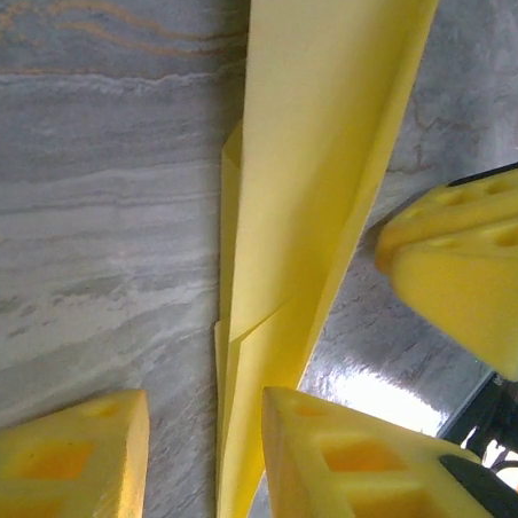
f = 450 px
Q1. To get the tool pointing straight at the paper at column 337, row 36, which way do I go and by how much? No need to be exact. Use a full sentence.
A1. In the wrist camera view, aligning the jaws with the paper at column 337, row 36 takes a move of 3 cm to the right and 7 cm up.

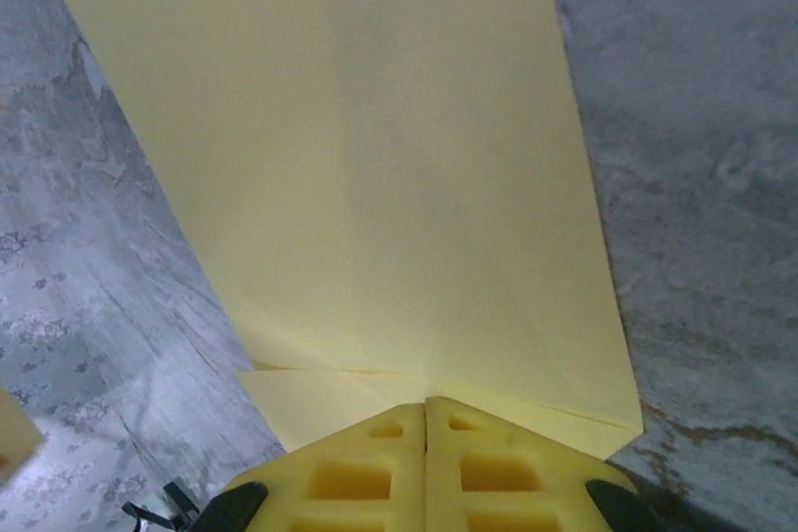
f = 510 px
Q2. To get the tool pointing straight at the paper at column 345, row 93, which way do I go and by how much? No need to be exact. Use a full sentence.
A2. In the wrist camera view, aligning the jaws with the paper at column 345, row 93 takes a move of 1 cm to the left and 6 cm up.

